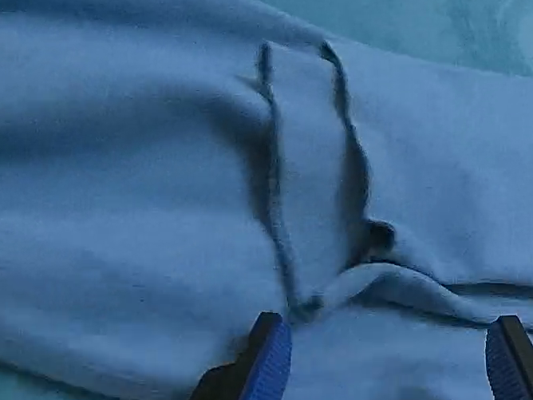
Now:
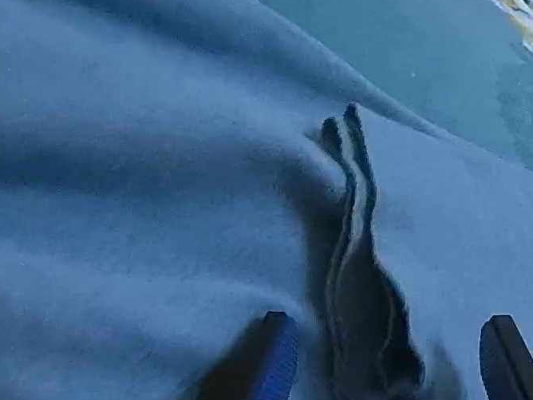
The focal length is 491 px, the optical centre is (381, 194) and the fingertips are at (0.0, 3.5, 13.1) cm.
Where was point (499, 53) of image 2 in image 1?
out of view
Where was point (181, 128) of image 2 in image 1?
[116, 92]
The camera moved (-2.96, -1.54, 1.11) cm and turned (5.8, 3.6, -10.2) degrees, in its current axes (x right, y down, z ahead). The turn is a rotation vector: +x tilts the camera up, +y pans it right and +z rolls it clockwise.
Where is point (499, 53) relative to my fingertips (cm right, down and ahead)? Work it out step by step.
Same point in image 1: out of view, so can't triangulate
Depth by eye ≈ 33.4 cm
Right of the camera ≈ 8.5 cm
Down from the camera ≈ -10.0 cm
Offset = (right, down, depth) − fingertips = (8.5, -10.0, 33.4) − (0.0, 3.5, 13.1) = (8.5, -13.5, 20.3) cm
Is that point where the fingertips would close? no
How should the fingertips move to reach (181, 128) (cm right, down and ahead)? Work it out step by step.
Same point in image 1: (116, 92)
Lens distortion: too large to triangulate
Depth by eye ≈ 11.2 cm
Right of the camera ≈ -4.9 cm
Down from the camera ≈ -1.6 cm
Offset = (right, down, depth) − fingertips = (-4.9, -1.6, 11.2) − (0.0, 3.5, 13.1) = (-4.9, -5.1, -1.9) cm
Is that point where the fingertips would close? no
